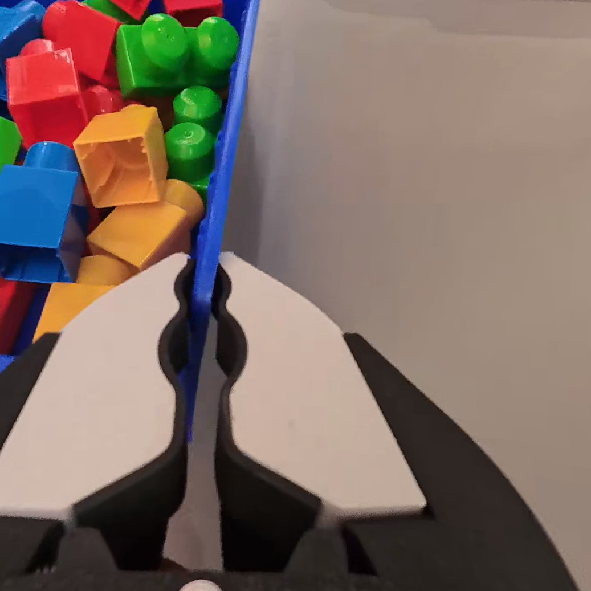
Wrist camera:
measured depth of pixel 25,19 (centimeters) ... 22.4
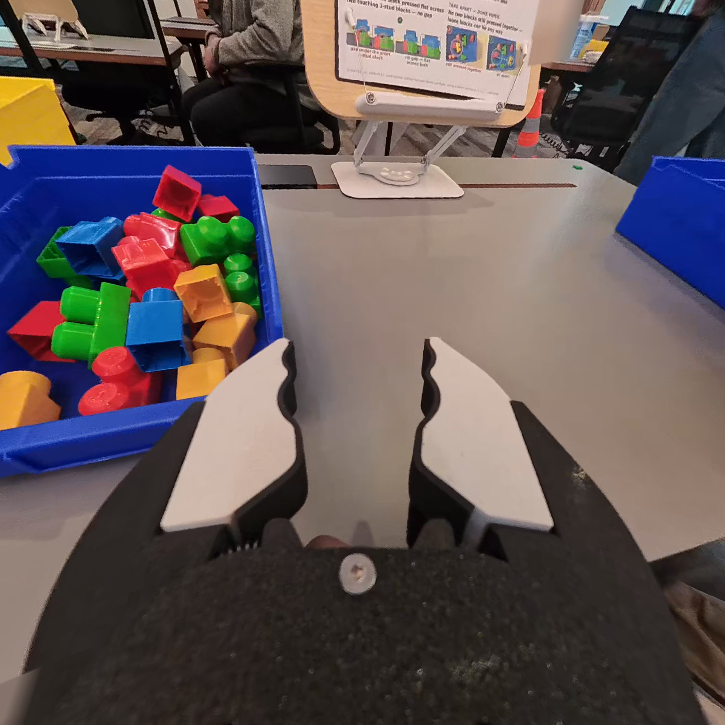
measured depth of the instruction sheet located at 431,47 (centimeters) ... 39.9
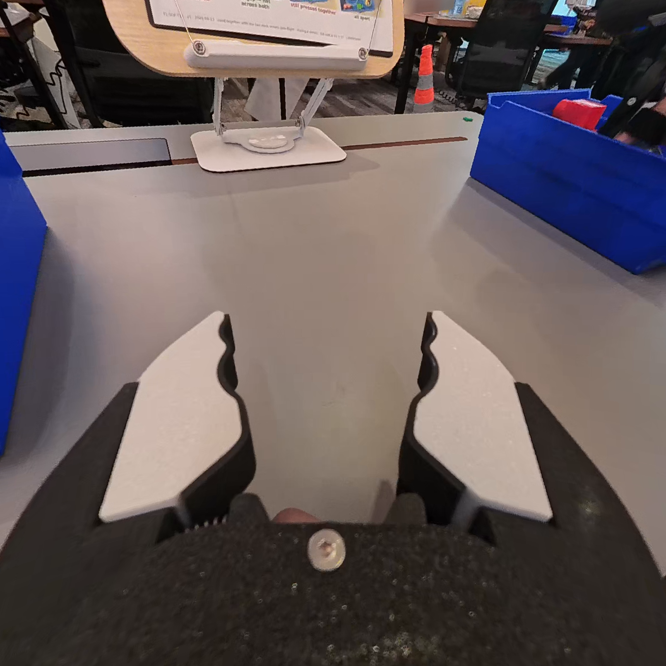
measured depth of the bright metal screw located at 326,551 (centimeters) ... 5.2
